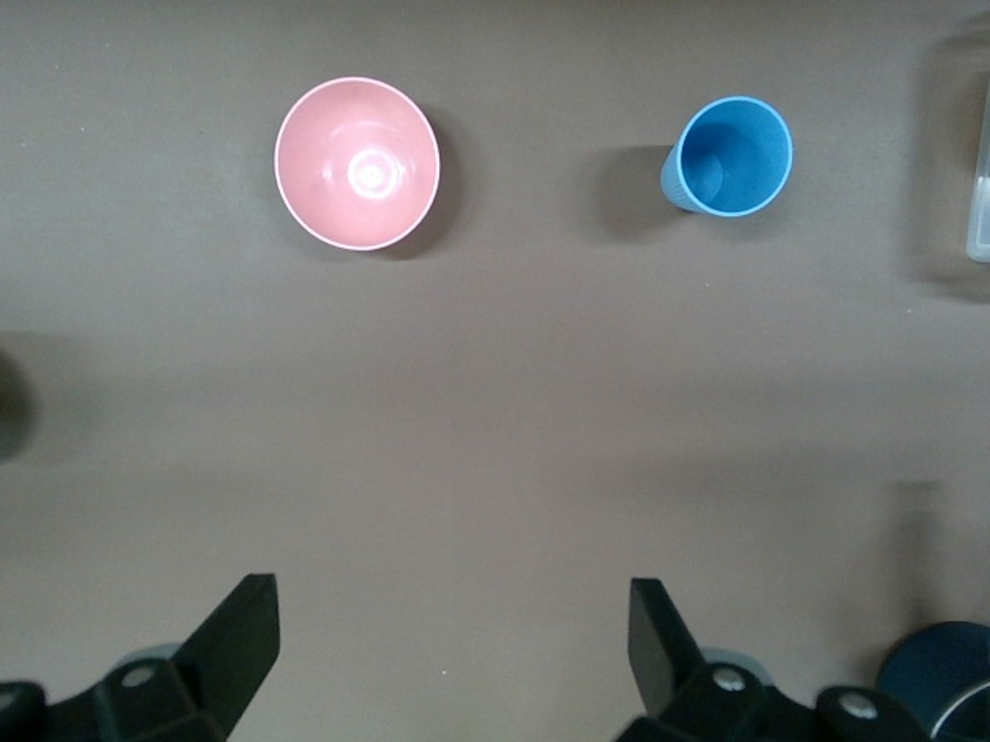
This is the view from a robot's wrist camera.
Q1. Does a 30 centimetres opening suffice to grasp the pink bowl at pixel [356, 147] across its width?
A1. yep

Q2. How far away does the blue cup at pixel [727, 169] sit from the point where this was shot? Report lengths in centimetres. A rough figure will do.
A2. 51 centimetres

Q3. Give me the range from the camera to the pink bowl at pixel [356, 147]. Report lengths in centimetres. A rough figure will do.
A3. 52 centimetres

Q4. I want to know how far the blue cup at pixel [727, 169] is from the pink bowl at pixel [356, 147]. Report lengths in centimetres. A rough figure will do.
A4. 32 centimetres

